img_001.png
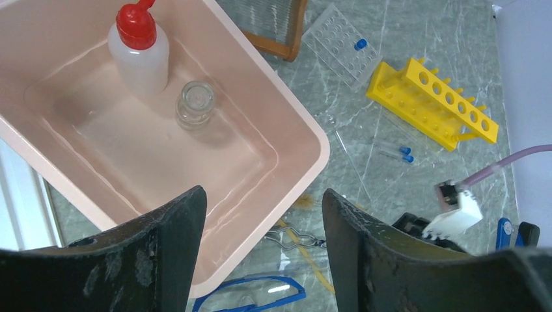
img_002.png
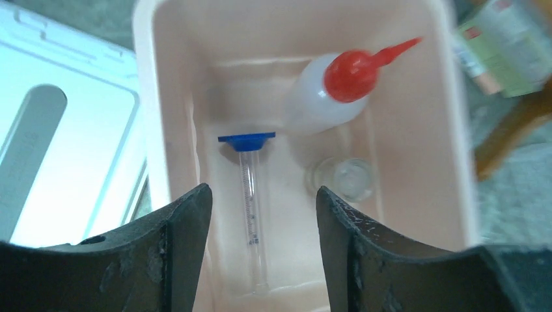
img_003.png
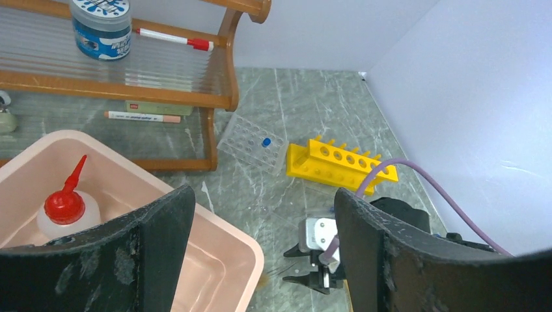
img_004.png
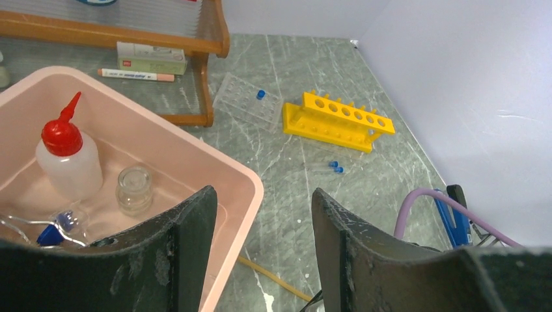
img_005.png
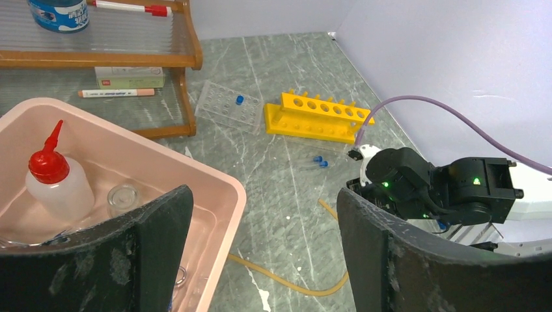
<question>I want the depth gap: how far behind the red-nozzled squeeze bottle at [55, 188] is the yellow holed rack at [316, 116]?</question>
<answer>28.6 centimeters</answer>
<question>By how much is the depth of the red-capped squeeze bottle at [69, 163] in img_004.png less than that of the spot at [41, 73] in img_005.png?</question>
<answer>18.2 centimeters</answer>
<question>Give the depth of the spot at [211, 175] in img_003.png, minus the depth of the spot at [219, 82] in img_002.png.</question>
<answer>22.8 centimeters</answer>
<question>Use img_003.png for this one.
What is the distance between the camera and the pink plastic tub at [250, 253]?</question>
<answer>35.4 centimeters</answer>
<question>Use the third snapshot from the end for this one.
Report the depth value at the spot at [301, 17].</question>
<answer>62.1 centimeters</answer>
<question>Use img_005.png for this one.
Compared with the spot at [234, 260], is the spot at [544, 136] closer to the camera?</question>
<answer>nope</answer>
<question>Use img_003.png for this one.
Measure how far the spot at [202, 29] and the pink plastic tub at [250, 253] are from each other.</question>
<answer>43.9 centimeters</answer>
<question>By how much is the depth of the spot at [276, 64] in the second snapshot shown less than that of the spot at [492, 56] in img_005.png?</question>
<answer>36.7 centimeters</answer>
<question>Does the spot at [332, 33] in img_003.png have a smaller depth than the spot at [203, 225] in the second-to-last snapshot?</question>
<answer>nope</answer>
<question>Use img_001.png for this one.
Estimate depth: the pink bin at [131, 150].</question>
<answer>36.3 centimeters</answer>
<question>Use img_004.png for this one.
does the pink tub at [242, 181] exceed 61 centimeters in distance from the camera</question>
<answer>nope</answer>
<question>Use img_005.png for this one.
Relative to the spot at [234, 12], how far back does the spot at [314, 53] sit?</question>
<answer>16.4 centimeters</answer>
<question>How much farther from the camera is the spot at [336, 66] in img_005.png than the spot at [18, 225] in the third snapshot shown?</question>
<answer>52.2 centimeters</answer>
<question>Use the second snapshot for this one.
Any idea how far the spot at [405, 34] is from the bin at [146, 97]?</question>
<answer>20.0 centimeters</answer>
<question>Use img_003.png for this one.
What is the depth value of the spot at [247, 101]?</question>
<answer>65.3 centimeters</answer>
